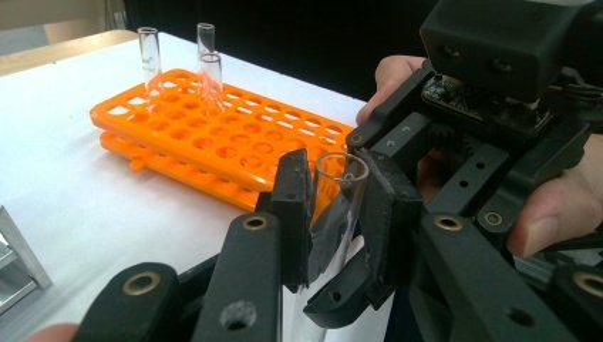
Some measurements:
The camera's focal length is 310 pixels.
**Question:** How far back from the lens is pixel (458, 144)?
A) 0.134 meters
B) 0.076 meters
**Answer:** A

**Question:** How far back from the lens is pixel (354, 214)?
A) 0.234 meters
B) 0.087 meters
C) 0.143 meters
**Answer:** B

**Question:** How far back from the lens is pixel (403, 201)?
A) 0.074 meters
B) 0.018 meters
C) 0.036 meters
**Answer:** A

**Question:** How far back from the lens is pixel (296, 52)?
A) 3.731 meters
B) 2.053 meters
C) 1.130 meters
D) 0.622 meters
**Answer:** C

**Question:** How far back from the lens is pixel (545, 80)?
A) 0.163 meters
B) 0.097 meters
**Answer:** B

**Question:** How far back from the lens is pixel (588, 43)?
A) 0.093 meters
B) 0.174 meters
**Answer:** A

